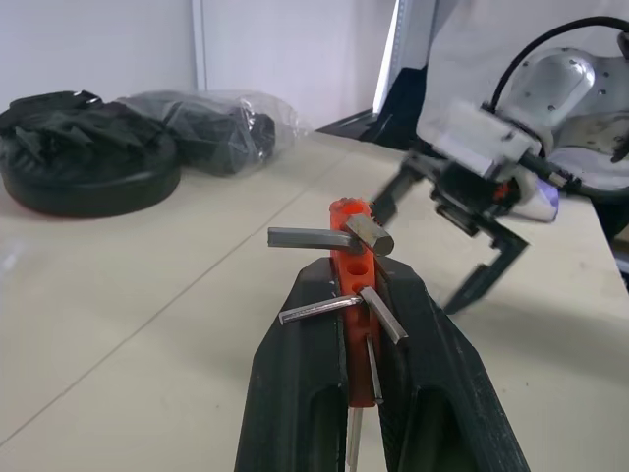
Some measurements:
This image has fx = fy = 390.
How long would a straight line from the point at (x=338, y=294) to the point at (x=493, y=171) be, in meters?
roughly 0.168 meters

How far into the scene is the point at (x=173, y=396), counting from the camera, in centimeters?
It's 24.8 centimeters away.

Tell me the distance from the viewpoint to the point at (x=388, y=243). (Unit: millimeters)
About 78 millimeters from the camera.

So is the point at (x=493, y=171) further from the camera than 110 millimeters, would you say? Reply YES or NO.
YES

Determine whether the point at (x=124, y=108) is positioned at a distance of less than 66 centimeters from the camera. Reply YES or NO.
YES

